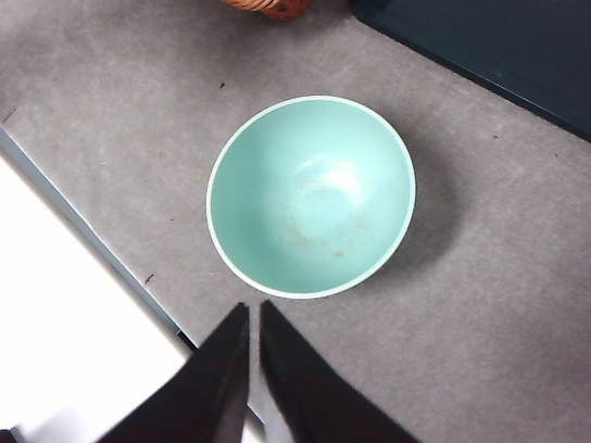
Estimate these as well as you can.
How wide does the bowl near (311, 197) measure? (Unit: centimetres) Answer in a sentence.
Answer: Side to side, the width of the bowl near (311, 197) is about 12.0 cm.
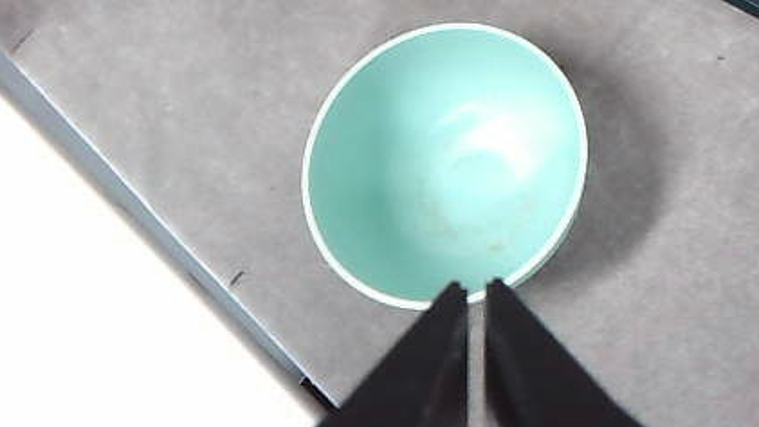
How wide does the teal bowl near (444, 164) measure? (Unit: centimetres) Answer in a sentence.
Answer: Side to side, the width of the teal bowl near (444, 164) is about 11.8 cm.
